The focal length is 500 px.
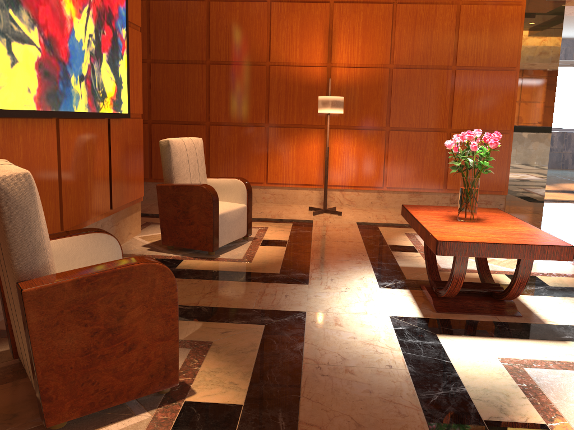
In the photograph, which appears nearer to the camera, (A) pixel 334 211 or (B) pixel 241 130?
(A) pixel 334 211

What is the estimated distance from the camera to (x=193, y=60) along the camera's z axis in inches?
260

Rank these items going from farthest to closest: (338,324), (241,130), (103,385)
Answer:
(241,130) → (338,324) → (103,385)

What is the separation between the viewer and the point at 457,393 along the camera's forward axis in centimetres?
216

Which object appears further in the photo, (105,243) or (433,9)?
(433,9)

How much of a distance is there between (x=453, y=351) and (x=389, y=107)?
445cm

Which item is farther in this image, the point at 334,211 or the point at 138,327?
the point at 334,211

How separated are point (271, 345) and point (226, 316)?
462 mm

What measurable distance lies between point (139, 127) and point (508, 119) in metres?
4.62

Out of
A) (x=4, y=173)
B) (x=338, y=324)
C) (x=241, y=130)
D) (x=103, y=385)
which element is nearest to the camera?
(x=4, y=173)

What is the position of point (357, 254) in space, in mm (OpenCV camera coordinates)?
(623, 522, 4363)

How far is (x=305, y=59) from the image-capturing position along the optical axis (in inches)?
255

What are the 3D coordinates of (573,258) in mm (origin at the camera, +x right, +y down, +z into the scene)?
(1527, 340, 2646)

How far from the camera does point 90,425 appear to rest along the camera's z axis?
1.87 metres

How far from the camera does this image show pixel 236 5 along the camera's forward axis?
21.1 feet

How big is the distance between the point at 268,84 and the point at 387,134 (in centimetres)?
170

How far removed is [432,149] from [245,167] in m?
2.50

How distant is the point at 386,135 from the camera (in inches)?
259

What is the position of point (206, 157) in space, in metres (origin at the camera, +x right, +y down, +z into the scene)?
(-1.10, -0.51, 6.77)

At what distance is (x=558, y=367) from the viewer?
2.42 meters

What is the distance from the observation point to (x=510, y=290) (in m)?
2.94

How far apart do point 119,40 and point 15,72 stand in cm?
146

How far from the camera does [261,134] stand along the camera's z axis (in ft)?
21.9
